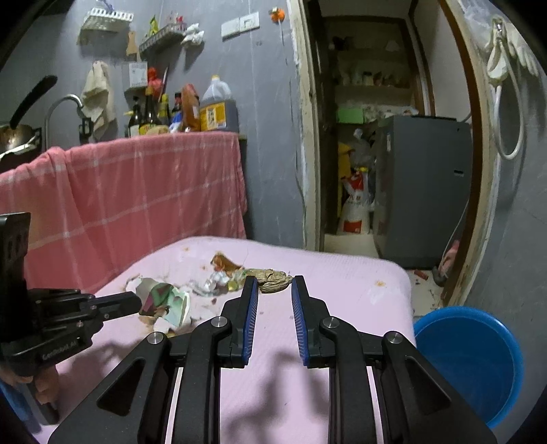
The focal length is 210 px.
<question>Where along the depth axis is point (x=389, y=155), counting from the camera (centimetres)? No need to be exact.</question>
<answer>about 94 centimetres</answer>
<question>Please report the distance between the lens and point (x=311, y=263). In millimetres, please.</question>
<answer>about 329 millimetres</answer>
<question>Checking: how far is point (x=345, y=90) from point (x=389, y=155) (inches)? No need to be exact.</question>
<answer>about 40 inches</answer>
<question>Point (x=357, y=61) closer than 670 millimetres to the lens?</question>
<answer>no</answer>
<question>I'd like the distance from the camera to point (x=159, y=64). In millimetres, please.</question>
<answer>about 720 millimetres</answer>
